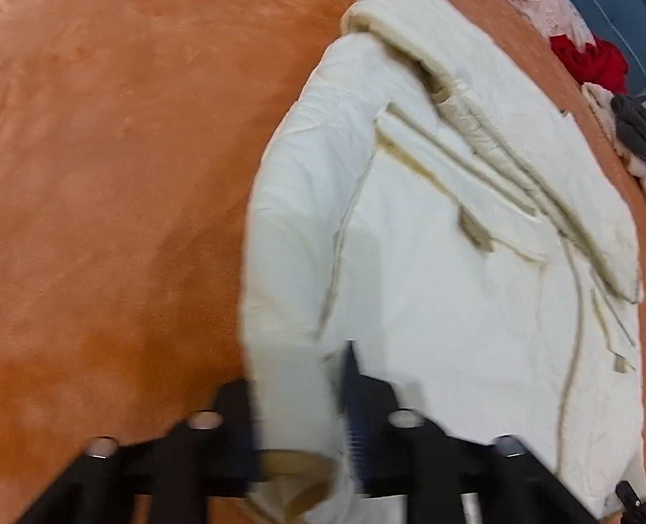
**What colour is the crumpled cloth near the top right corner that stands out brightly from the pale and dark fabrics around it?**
Bright red

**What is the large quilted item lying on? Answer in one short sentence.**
It is lying on a soft, plush orange cover.

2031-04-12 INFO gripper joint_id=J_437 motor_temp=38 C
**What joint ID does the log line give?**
J_437

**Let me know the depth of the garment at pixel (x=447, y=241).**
Approximately 16.8 centimeters

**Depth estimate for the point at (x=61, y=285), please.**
Approximately 10.0 centimeters

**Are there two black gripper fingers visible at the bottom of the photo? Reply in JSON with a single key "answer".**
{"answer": "yes"}

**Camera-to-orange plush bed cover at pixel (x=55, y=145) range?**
Approximately 11.2 centimeters

